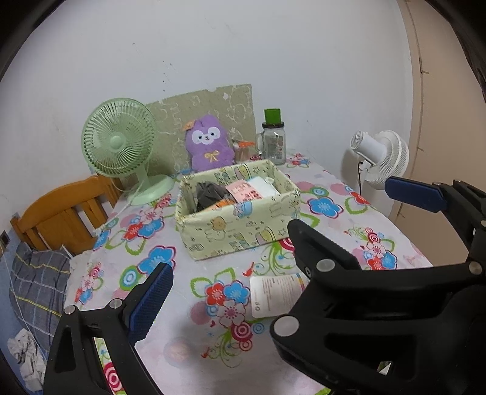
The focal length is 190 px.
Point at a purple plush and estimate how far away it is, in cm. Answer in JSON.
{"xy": [208, 146], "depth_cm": 54.1}
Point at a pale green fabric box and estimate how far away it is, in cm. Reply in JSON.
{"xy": [239, 231], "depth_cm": 28.9}
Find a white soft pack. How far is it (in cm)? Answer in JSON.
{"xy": [276, 294], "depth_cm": 24.3}
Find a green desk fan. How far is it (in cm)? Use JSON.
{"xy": [121, 146], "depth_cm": 36.6}
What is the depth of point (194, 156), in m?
0.554
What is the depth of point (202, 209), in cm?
37.8
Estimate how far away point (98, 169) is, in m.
0.382
